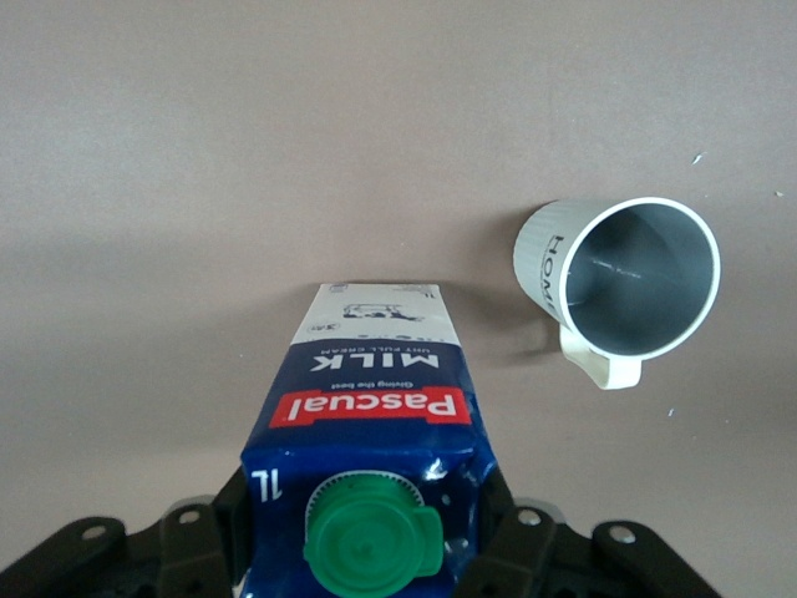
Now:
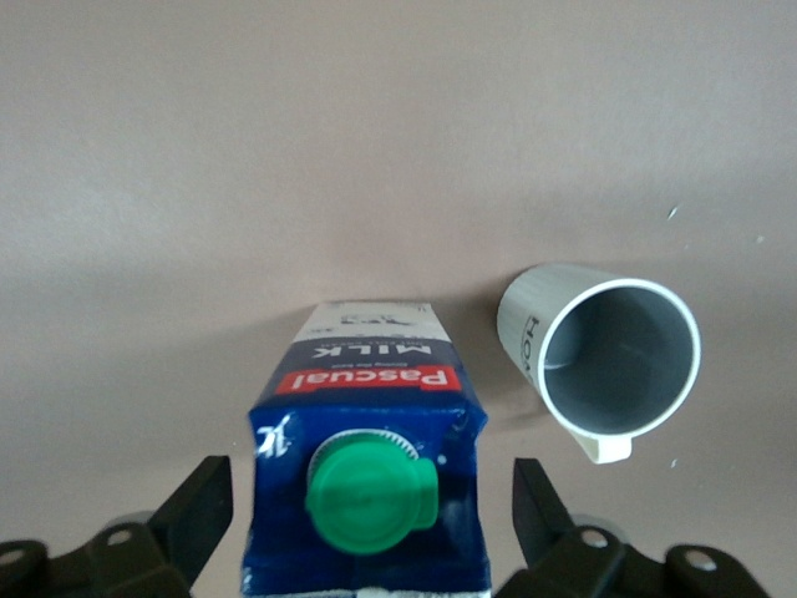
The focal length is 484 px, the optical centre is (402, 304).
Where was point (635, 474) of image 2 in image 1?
[635, 415]
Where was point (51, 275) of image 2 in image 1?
[71, 167]
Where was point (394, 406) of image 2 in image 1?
moved
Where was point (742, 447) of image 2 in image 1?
[739, 402]
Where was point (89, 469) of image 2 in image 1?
[94, 370]
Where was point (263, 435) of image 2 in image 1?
moved
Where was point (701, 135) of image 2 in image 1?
[733, 82]
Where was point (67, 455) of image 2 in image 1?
[74, 354]
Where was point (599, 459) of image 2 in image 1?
[608, 383]
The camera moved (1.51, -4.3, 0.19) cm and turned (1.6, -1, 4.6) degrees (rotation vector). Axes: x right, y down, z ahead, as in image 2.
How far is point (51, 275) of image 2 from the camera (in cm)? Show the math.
In image 1: (71, 167)
Lens distortion: small
With the camera's turn undone = (71, 167) rotated by (-1.6, 1, -4.6) degrees = (76, 209)
Disparity in y = 209 - 275 = -66 px
Pixels from centre = 209 - 304 = -95 px
Depth = (focal length × move down - pixels from centre × move ahead) / disparity = (484 × (-4.3) - (-95) × 0.19) / (-66) = (-2081.2 - (-18.05)) / (-66) = -2063.15 / (-66) = 31.3 cm
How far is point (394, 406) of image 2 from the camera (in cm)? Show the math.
In image 1: it moved, so can't triangulate
Depth ≈ 13.8 cm
